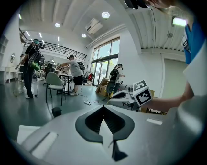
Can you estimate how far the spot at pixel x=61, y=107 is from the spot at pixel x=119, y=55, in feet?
11.5 feet.
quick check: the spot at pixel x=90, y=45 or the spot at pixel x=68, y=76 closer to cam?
The spot at pixel x=68, y=76.
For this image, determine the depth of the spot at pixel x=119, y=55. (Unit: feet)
8.9 feet.
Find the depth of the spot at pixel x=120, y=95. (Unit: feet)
0.8 feet.
